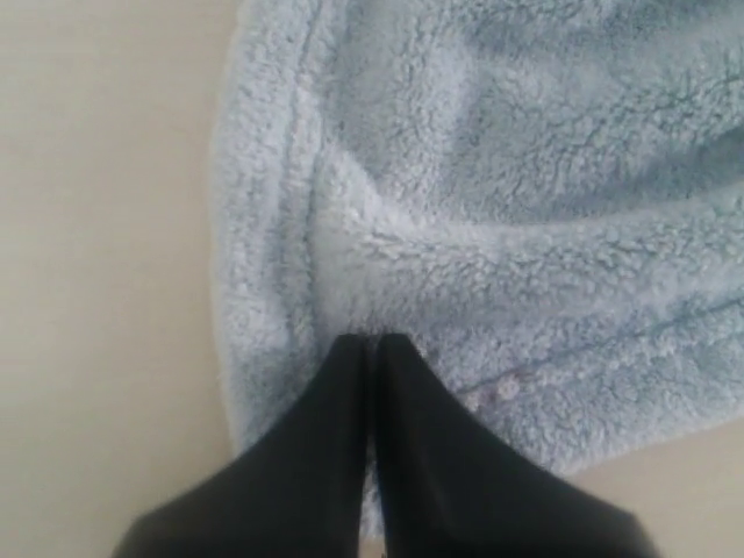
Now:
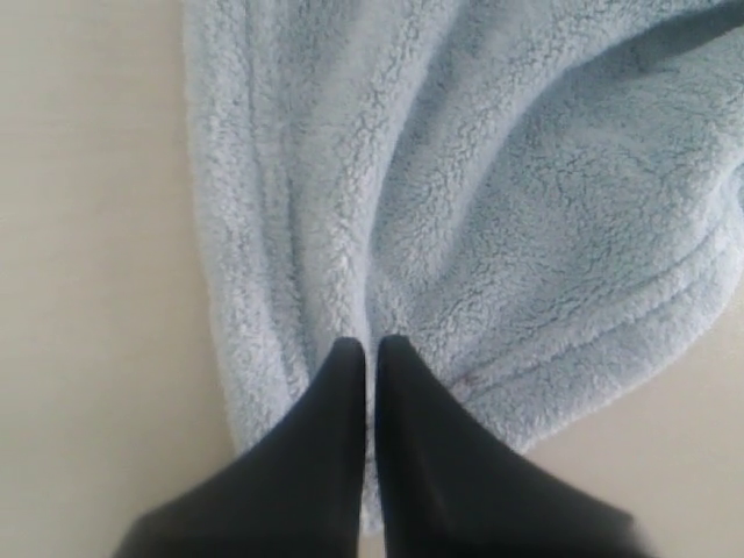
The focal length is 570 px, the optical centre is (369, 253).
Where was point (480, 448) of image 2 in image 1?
on the gripper
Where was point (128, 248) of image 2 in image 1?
hidden
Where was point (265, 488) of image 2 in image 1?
on the gripper
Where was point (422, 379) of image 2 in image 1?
on the gripper
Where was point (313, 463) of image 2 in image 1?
on the gripper
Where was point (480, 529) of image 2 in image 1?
on the gripper
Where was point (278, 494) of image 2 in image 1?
on the gripper
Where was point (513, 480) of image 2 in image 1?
on the gripper
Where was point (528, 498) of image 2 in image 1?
on the gripper
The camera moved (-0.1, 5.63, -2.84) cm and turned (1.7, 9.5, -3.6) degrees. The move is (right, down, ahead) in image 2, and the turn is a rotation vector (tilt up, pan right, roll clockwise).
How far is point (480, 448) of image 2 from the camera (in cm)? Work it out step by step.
In image 1: it moves with the camera, so can't triangulate
Depth by eye ≈ 7.4 cm
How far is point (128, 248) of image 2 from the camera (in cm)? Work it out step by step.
In image 1: hidden, so can't triangulate
Depth by eye ≈ 14.7 cm
